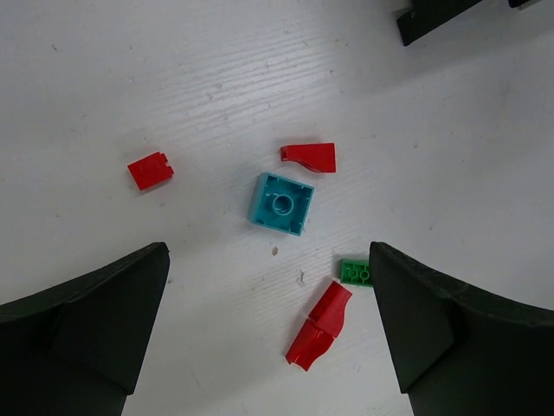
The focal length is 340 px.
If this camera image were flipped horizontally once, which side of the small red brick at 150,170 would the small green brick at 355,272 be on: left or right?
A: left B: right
A

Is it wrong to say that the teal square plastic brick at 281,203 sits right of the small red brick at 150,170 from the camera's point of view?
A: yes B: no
B

